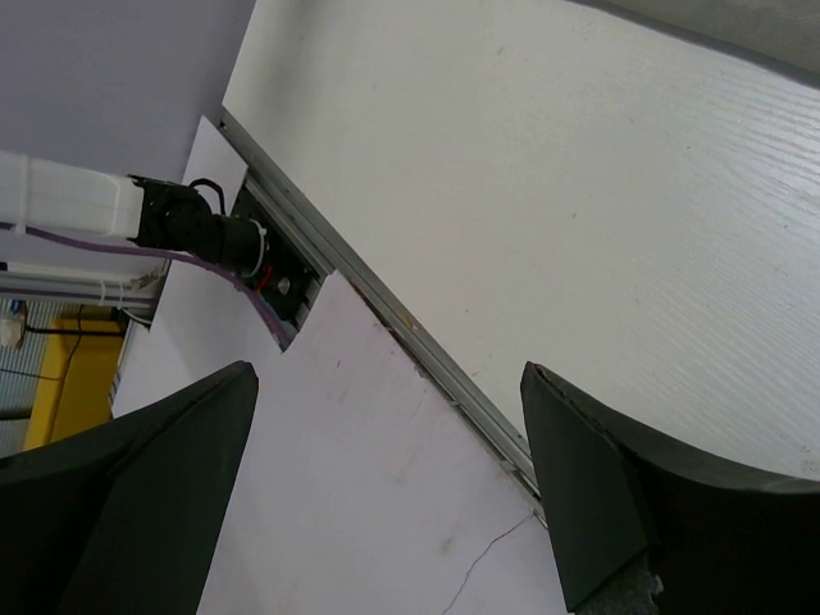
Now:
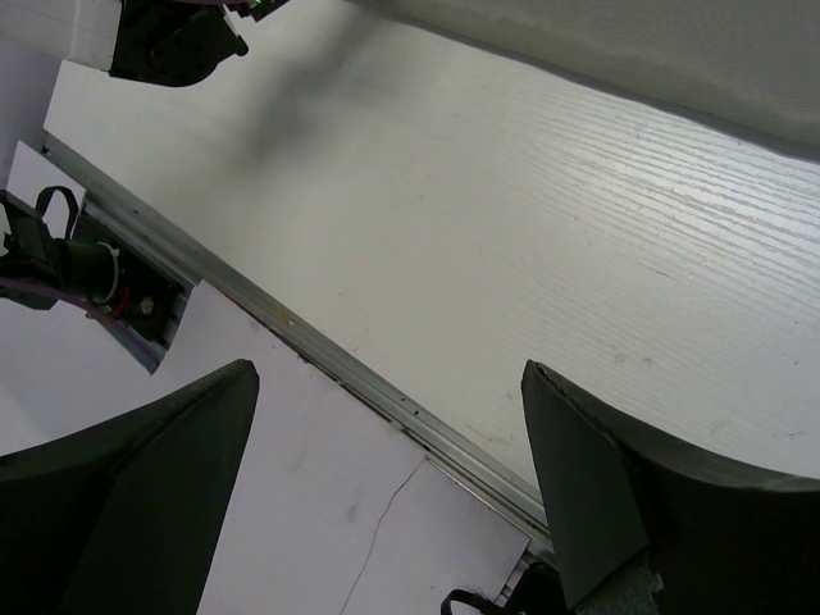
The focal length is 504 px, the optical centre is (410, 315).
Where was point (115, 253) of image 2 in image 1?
[263, 231]
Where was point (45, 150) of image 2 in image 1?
[222, 124]
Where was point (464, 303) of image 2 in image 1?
[606, 348]
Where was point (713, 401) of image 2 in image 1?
out of view
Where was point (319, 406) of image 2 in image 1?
[429, 424]
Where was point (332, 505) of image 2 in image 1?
[428, 529]
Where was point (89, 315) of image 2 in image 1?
[236, 288]
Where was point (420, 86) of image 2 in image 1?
[591, 82]
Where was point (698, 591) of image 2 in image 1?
on the gripper
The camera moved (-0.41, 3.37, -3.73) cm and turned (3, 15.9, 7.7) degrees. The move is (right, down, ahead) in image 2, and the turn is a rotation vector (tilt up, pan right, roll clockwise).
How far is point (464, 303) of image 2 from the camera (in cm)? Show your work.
Same point in image 1: (606, 348)
Lens distortion: small
Without the rotation = (606, 348) rotated by (-3, -15.9, -7.7) degrees = (462, 356)
Disparity in y = 356 - 303 = 53 px
Pixels from centre = 356 - 315 = 41 px
Depth = (focal length · move down - pixels from centre · move ahead) / disparity = (504 · 3.37 - 41 · (-3.73)) / 53 = (1698.48 - (-152.93)) / 53 = 1851.41 / 53 = 34.9 cm
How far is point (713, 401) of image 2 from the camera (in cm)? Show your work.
Same point in image 1: out of view, so can't triangulate
Depth by eye ≈ 27.5 cm
